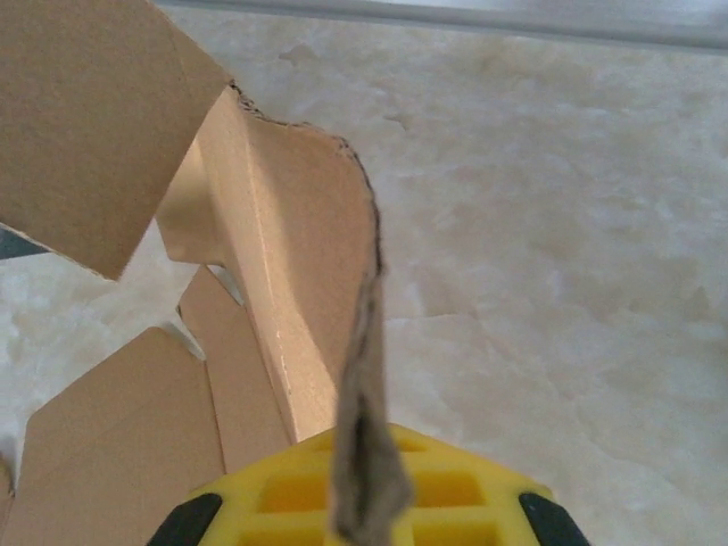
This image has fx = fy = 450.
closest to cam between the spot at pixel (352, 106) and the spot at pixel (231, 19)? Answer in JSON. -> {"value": "spot at pixel (352, 106)"}
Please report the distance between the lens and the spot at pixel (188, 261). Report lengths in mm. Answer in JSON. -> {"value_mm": 349}
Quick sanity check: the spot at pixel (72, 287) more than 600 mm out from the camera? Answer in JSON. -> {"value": false}
